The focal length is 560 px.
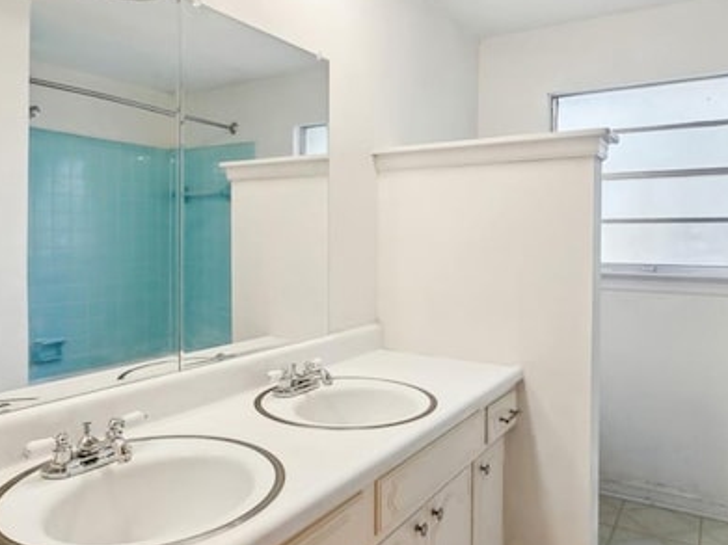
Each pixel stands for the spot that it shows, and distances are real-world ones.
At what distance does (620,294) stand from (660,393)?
0.47 m

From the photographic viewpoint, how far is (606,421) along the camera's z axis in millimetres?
2663

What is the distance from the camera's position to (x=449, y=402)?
4.83ft

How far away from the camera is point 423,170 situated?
1999 mm

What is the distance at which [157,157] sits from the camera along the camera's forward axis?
1.40 meters

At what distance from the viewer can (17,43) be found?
112 cm

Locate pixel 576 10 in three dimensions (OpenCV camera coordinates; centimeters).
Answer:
(99, -123, 253)

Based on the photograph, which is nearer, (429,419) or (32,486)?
(32,486)

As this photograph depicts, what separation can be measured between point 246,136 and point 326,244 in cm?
45

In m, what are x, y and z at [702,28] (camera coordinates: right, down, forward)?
(1.49, -1.08, 2.37)

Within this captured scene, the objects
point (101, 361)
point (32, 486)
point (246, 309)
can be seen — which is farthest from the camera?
point (246, 309)

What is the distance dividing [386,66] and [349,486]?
1637 millimetres

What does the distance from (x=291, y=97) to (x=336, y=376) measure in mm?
894

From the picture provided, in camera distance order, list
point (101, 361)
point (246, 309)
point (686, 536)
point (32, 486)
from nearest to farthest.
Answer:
point (32, 486) < point (101, 361) < point (246, 309) < point (686, 536)

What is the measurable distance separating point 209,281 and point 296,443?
580mm

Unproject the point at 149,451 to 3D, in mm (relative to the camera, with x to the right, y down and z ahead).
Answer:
(-425, 354, 1129)

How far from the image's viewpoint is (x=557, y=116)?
2.80 meters

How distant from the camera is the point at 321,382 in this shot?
1.61m

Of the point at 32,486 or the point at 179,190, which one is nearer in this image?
the point at 32,486

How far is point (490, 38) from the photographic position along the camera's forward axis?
2.86 meters

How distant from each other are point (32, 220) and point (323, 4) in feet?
3.87

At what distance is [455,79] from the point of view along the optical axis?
8.79ft
